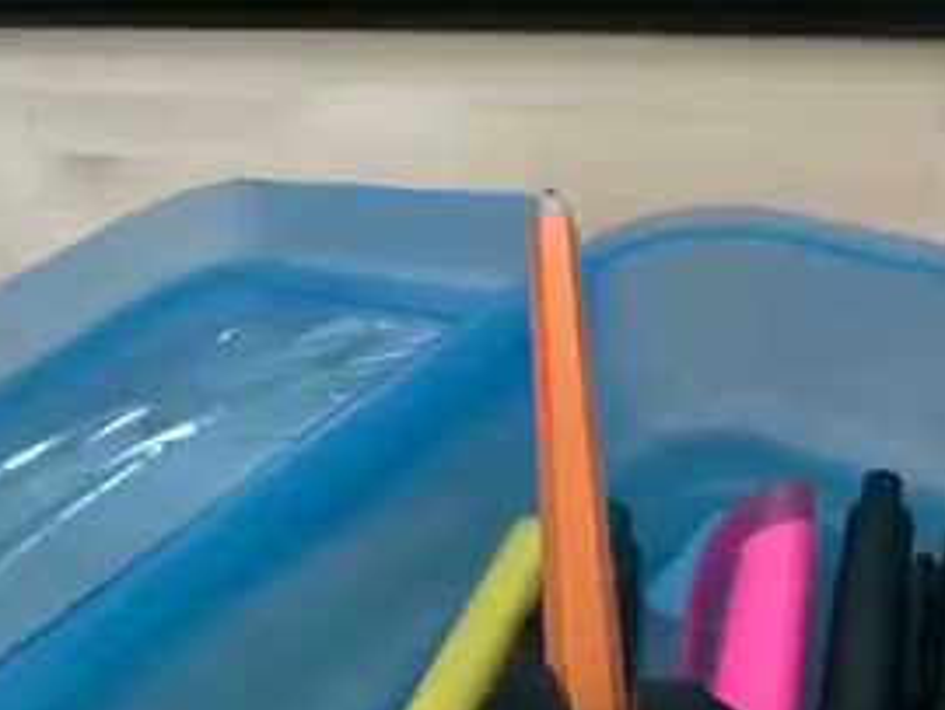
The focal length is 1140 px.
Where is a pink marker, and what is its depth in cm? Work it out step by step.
Pixel: (757, 575)
Opposite edges: (688, 606), (811, 615)
Size in pixels = √((811 − 688)² + (615 − 606)²) = 123 px
Actual size ≈ 1.7 cm
Distance = focal length × actual size ÷ size in pixels = 1140 × 1.7 ÷ 123 = 15.8 cm
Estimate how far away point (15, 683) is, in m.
0.18
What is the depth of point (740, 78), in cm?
35.1
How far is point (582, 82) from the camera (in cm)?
36.6
